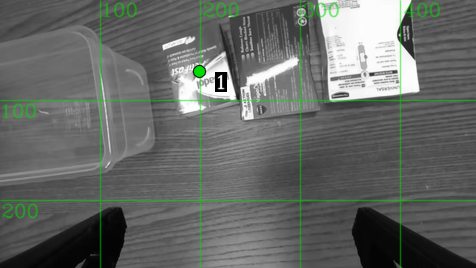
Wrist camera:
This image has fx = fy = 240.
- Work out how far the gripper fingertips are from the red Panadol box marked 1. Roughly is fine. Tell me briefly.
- 8 inches from the fingertips.
